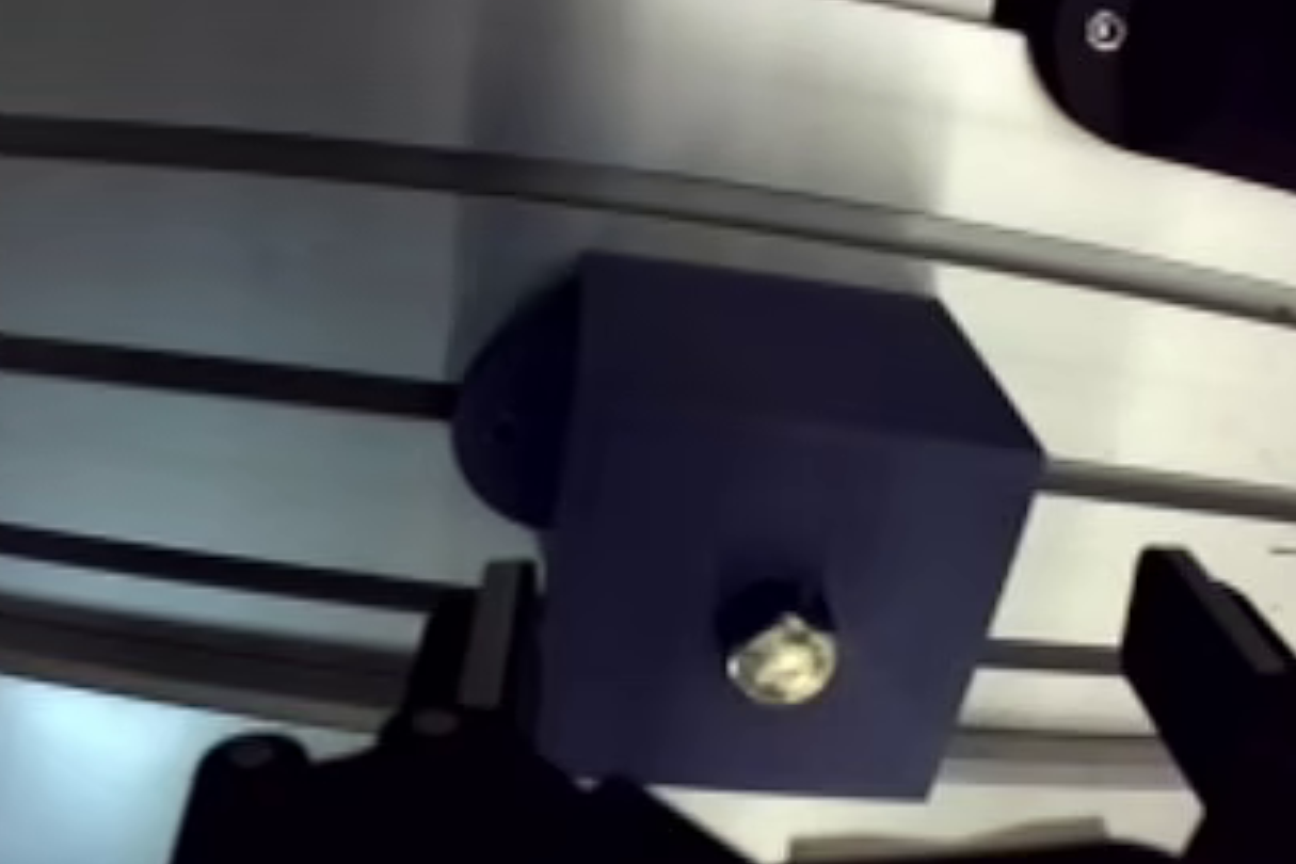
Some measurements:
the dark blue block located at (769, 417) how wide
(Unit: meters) 0.076 meters
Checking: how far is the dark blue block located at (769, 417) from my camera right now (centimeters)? 18.3 centimeters
